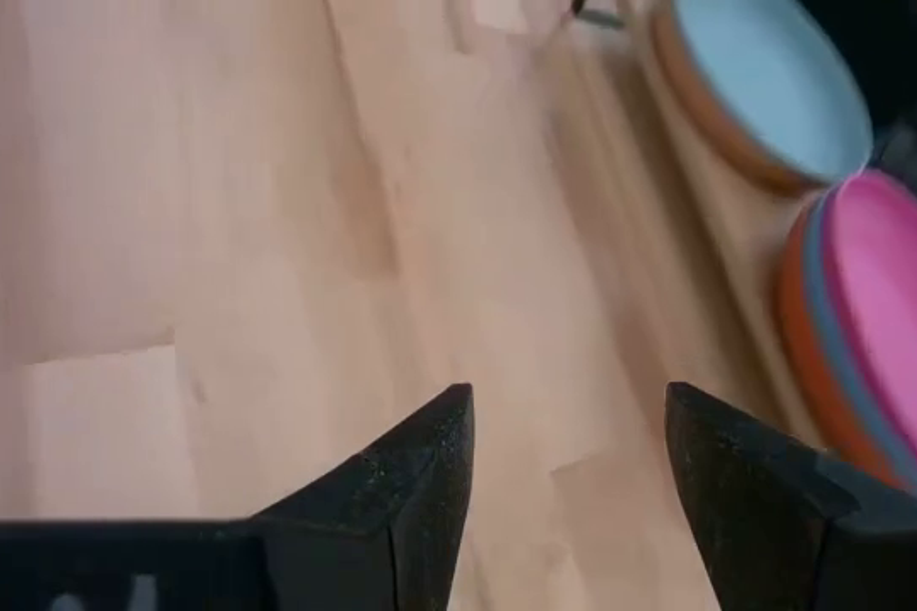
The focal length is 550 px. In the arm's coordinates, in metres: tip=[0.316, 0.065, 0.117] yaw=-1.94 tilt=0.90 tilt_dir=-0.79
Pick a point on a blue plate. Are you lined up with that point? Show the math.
Blue plate: at (907, 467)
Spot straight below the gripper: (397, 483)
Error right in the image ≈ 0.219 m
Error up in the image ≈ 0.012 m
Image right, in the arm's axes = (cos(yaw), sin(yaw)) = (cos(-1.94), sin(-1.94)) = (-0.361, -0.933)
Image up, in the arm's axes = (-sin(yaw), cos(yaw)) = (0.933, -0.361)
Move = error right × image right + error up × image up = 0.219 × (-0.361, -0.933) + 0.012 × (0.933, -0.361) = (-0.068, -0.209) m
Goal = tip + move = (0.316, 0.065) + (-0.068, -0.209) = (0.248, -0.144) m
Length of the move = √((-0.068)² + (-0.209)²) = 0.220 m
Lined up (within 0.02 m)? 0.220 ≥ 0.02, so no
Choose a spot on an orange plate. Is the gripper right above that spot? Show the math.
Orange plate: at (831, 409)
Spot straight below the gripper: (397, 483)
Error right in the image ≈ 0.197 m
Error up in the image ≈ 0.040 m
Image right, in the arm's axes = (cos(yaw), sin(yaw)) = (cos(-1.94), sin(-1.94)) = (-0.361, -0.933)
Image up, in the arm's axes = (-sin(yaw), cos(yaw)) = (0.933, -0.361)
Move = error right × image right + error up × image up = 0.197 × (-0.361, -0.933) + 0.040 × (0.933, -0.361) = (-0.034, -0.198) m
Goal = tip + move = (0.316, 0.065) + (-0.034, -0.198) = (0.282, -0.133) m
Length of the move = √((-0.034)² + (-0.198)²) = 0.201 m
Lined up (within 0.02 m)? 0.201 ≥ 0.02, so no
